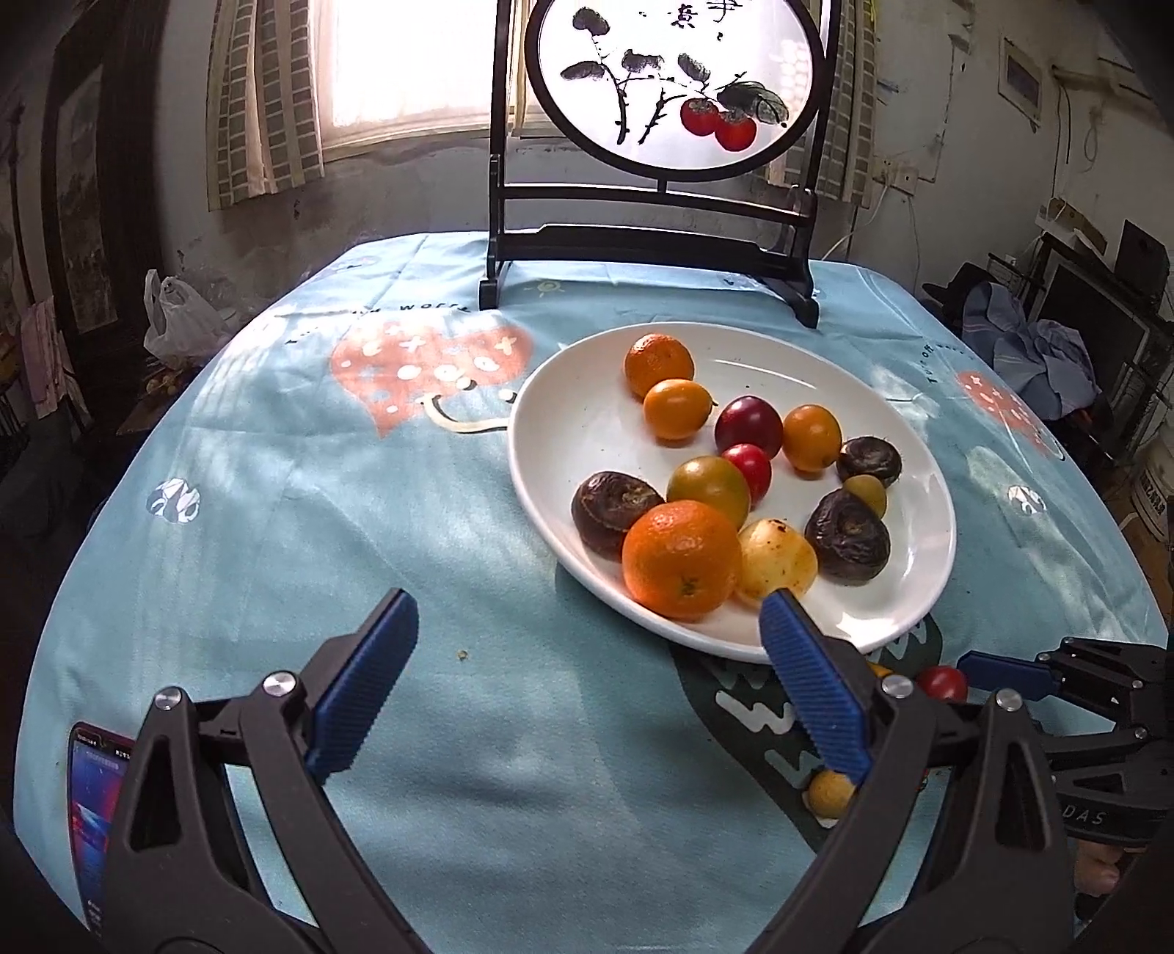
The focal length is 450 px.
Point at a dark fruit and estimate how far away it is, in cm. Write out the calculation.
Pixel: (609, 501)
Endpoints: (583, 542), (635, 477)
Apparent span = sqrt((635 - 583)^2 + (542 - 477)^2) = 83 px
True span ≈ 3.8 cm
Depth = focal length * true span / apparent span = 450 * 3.8 / 83 = 20.6 cm
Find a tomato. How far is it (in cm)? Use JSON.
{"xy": [748, 459], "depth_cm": 21.4}
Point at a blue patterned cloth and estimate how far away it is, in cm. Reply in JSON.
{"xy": [560, 780], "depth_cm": 13.2}
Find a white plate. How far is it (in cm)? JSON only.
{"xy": [577, 422], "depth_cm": 26.2}
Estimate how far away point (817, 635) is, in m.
0.086
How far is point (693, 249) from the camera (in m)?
0.449
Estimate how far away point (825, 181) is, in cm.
75.4
